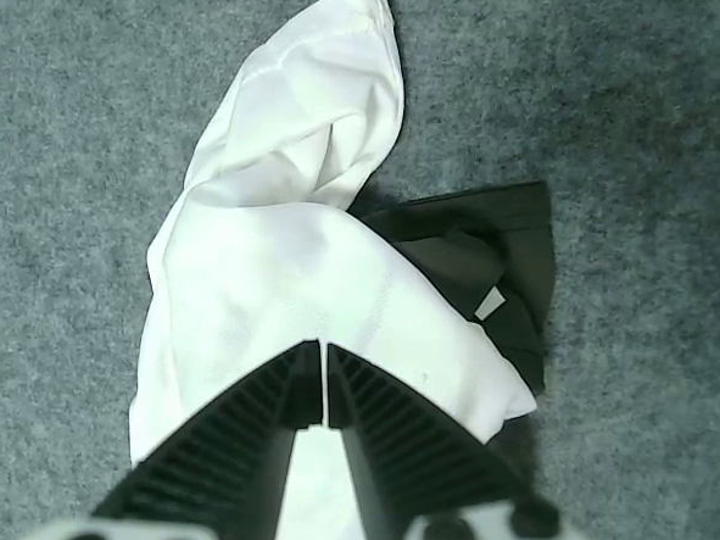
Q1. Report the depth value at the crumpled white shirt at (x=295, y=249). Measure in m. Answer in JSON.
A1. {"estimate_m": 0.214}

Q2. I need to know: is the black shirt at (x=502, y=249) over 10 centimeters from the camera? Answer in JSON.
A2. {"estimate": true}

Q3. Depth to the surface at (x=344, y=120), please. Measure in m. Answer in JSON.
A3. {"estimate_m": 0.230}

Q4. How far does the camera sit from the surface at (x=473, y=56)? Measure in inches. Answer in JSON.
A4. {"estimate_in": 9.2}

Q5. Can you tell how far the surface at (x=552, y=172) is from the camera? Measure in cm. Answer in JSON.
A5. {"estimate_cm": 23.3}

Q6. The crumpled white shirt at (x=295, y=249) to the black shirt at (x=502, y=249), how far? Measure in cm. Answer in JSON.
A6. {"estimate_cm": 8.7}

